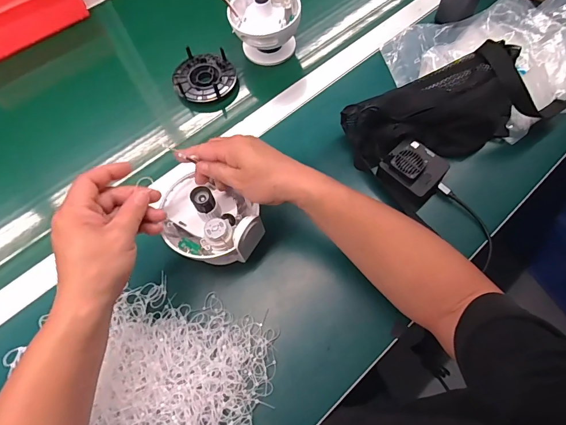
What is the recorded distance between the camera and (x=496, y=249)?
115.7 centimetres

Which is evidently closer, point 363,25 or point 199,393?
point 199,393

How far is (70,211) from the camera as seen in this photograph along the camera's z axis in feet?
1.099

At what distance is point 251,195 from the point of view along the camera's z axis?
1.255 feet

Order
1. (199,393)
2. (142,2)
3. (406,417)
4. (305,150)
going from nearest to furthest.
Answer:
(406,417) → (199,393) → (305,150) → (142,2)

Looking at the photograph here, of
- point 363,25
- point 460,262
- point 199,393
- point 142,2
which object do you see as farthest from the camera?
point 142,2

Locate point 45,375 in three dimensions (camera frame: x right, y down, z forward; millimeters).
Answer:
(-187, 129, 304)

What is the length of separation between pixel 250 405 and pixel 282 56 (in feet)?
1.765

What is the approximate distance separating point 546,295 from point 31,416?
1296mm

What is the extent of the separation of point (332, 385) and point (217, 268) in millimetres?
204

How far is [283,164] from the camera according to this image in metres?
0.368

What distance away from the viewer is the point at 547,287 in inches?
41.53

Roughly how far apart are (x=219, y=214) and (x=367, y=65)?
36.7cm

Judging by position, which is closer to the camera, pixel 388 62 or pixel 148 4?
pixel 388 62

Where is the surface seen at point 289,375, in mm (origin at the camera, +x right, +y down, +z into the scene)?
(9, 191, 426)

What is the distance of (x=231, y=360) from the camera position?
16.78 inches

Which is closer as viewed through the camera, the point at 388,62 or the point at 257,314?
the point at 257,314

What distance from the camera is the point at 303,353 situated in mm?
433

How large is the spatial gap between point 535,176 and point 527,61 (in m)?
0.183

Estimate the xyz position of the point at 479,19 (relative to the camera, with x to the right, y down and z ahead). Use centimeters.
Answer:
(32.9, -32.2, 56.2)

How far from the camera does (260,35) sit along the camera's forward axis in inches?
21.79

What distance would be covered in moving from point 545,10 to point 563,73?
0.448 feet

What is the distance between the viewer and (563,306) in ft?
3.429
